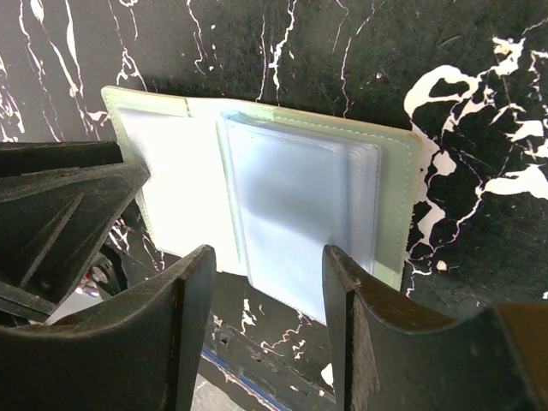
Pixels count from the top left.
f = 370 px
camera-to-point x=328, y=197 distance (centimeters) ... 14.5
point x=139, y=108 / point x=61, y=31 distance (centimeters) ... 7.2
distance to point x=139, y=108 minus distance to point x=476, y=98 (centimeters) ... 8.0
